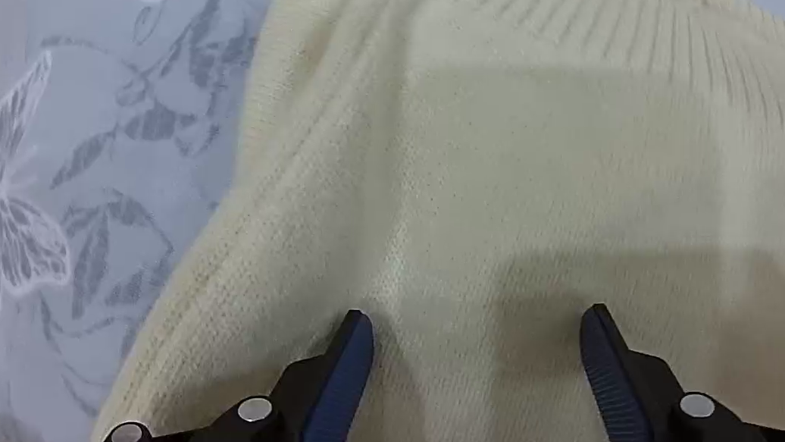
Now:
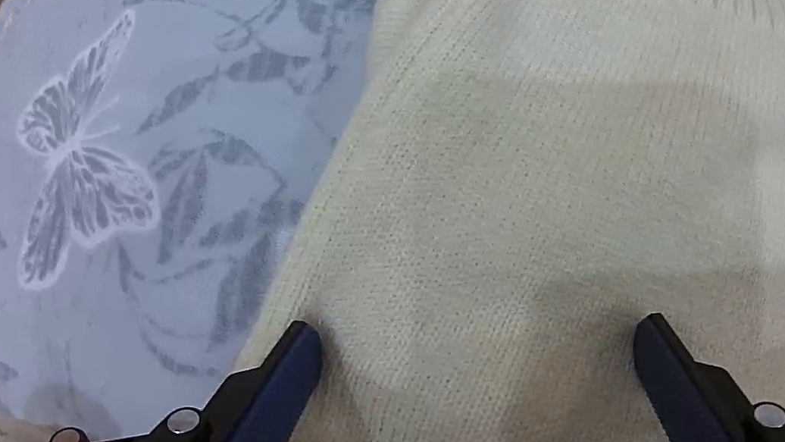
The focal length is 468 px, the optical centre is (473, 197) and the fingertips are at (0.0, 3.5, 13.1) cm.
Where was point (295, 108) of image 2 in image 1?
[181, 171]
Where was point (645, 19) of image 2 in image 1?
[523, 73]
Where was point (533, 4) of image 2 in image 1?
[400, 65]
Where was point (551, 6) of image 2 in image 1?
[418, 65]
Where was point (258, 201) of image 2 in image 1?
[151, 264]
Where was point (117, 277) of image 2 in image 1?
[41, 327]
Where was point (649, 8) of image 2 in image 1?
[529, 60]
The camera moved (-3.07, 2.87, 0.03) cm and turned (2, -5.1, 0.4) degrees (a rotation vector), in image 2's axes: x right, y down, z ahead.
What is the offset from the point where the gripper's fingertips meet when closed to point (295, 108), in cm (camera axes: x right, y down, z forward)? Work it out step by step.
Same point in image 1: (181, 171)
Lens distortion: significant, but it mostly cancels in the depth
Corrected for the turn = (181, 171) rotated by (-2, 5.1, -0.4) degrees = (236, 190)
Shift in y = 190 - 108 = 82 px
Pixels from centre = 190 - 197 = -7 px
Depth = (focal length * move down - pixels from centre * move ahead) / shift = (468 * 2.87 - (-7) * 0.03) / 82 = (1343.16 - (-0.21)) / 82 = 1343.37 / 82 = 16.4 cm
Right of the camera ≈ -6.6 cm
Down from the camera ≈ -3.3 cm
From the fingertips = (right, down, depth) - fingertips = (-6.6, -3.3, 16.4) - (0.0, 3.5, 13.1) = (-6.6, -6.8, 3.3) cm
Between the fingers? no
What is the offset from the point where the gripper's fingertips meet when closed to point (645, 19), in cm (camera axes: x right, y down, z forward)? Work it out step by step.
Same point in image 1: (523, 73)
Lens distortion: too large to triangulate
Estimated depth ≈ 14.0 cm
Right of the camera ≈ 5.7 cm
Down from the camera ≈ -5.9 cm
From the fingertips = (right, down, depth) - fingertips = (5.7, -5.9, 14.0) - (0.0, 3.5, 13.1) = (5.7, -9.4, 0.9) cm
Between the fingers? no
